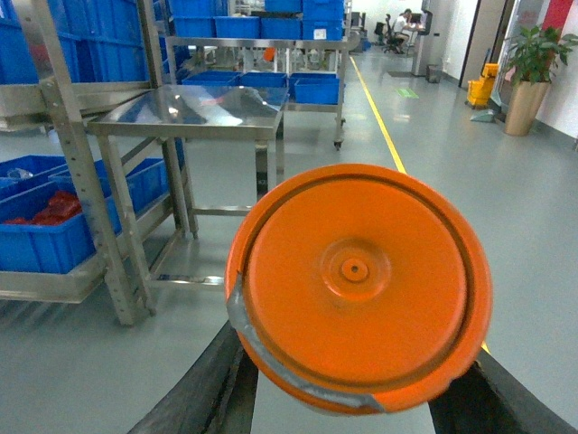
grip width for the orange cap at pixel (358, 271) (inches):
2
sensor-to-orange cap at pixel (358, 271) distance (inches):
3
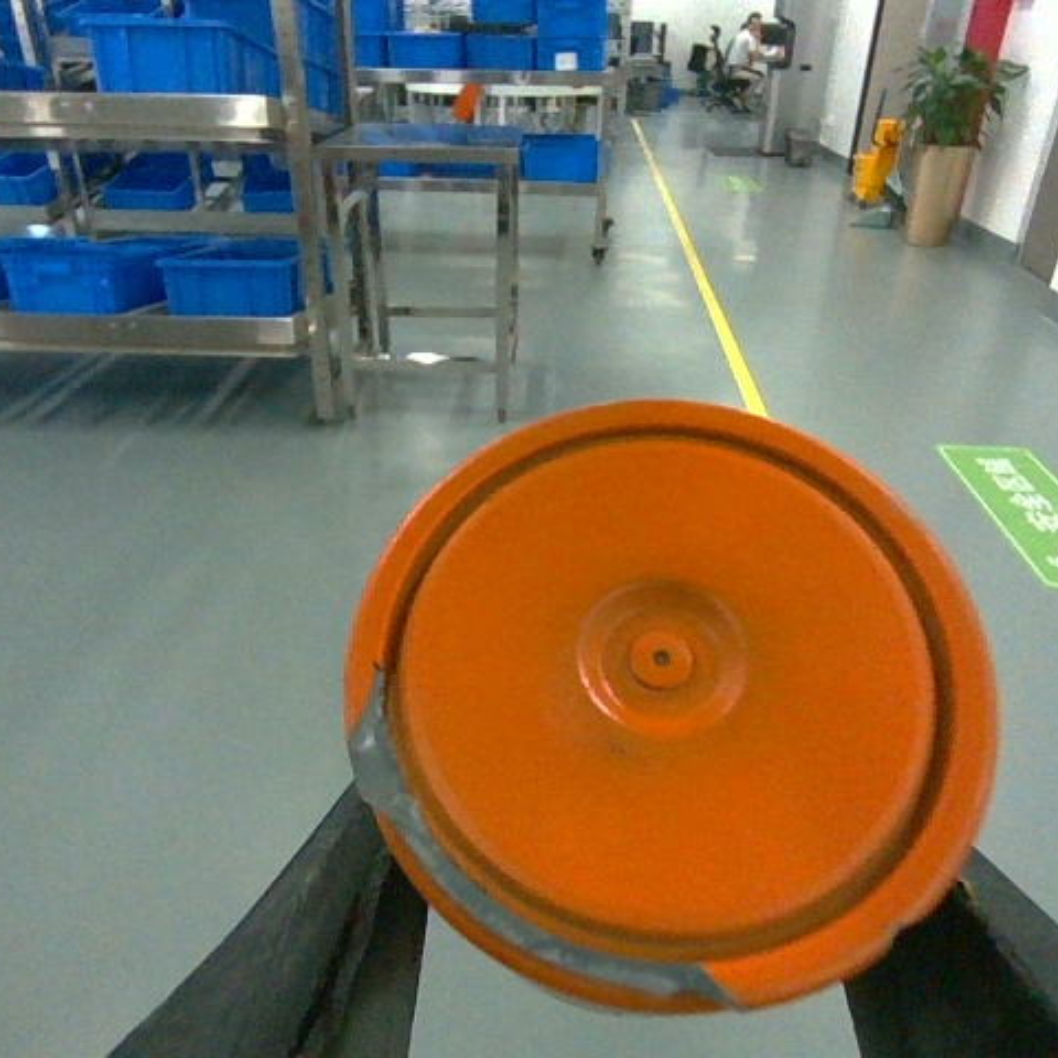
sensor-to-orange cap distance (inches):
3
